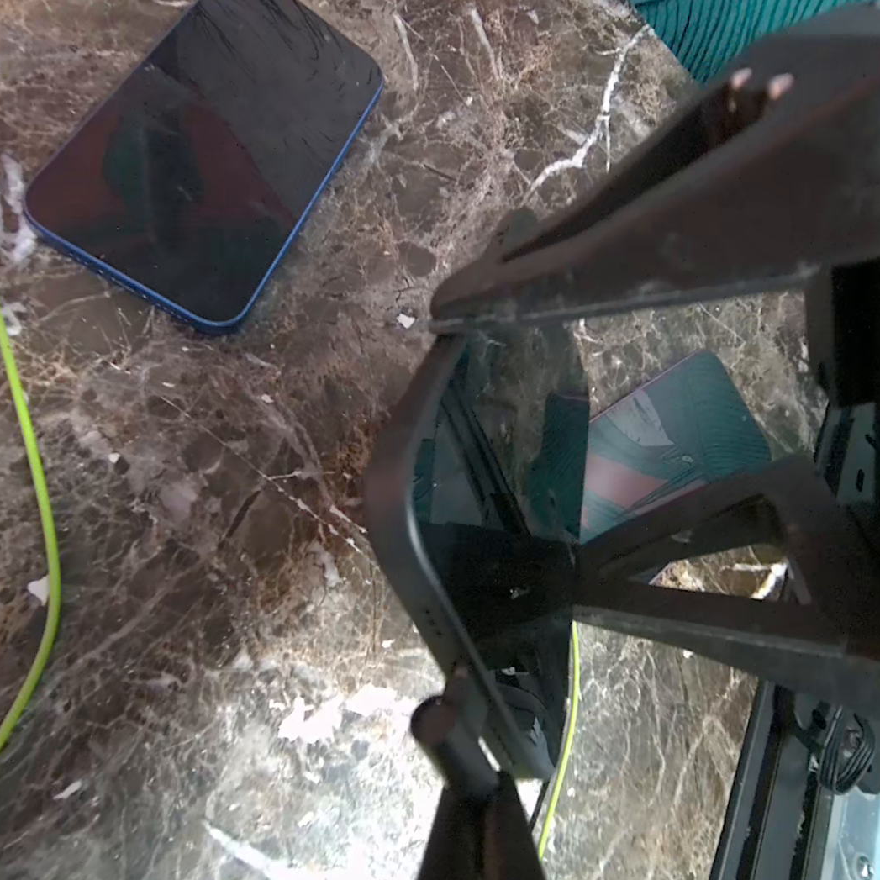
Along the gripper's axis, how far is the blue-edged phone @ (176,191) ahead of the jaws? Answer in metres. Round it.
0.16
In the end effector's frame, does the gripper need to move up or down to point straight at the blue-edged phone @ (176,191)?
up
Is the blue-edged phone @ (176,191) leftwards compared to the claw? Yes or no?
Yes.
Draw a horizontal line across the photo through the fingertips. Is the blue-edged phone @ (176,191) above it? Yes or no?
Yes.
